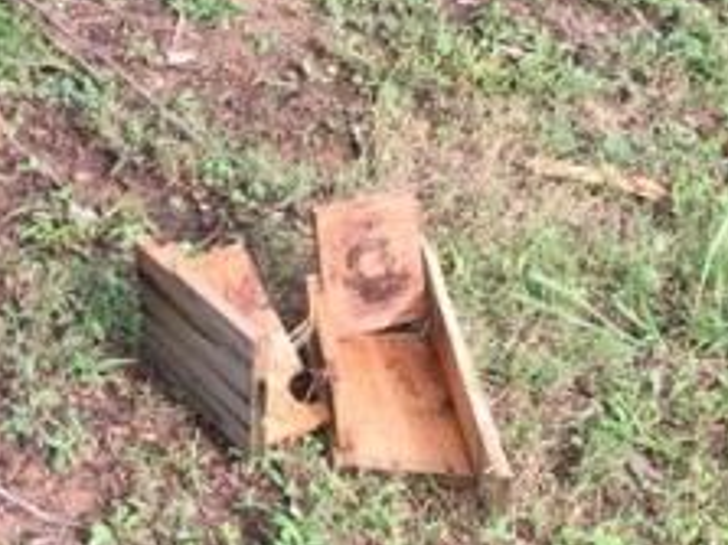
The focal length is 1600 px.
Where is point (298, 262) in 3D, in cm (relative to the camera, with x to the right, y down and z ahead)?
(-14, -2, 338)

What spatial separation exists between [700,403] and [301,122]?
1.14 meters

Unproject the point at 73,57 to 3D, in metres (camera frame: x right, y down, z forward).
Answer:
(-0.69, -0.51, 3.77)

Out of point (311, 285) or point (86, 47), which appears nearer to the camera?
point (311, 285)

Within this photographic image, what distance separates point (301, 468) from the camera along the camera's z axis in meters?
2.96

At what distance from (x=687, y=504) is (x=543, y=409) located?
32cm

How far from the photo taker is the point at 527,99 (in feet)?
13.0

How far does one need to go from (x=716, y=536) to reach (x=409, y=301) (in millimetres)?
713

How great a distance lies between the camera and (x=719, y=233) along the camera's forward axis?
11.9 ft

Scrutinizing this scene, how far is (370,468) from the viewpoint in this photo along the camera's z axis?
2965mm

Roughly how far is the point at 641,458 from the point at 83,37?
1.68m

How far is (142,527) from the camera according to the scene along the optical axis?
282 centimetres

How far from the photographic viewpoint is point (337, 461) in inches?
117

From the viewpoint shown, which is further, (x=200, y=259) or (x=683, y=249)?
(x=683, y=249)

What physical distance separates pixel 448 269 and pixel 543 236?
238 millimetres

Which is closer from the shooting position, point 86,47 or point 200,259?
point 200,259

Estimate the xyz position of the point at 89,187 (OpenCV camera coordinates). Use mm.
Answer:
(-600, -187, 3475)

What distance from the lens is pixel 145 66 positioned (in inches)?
151

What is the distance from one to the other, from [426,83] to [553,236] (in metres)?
0.62

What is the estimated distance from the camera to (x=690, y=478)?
10.3ft

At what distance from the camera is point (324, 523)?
2874 mm
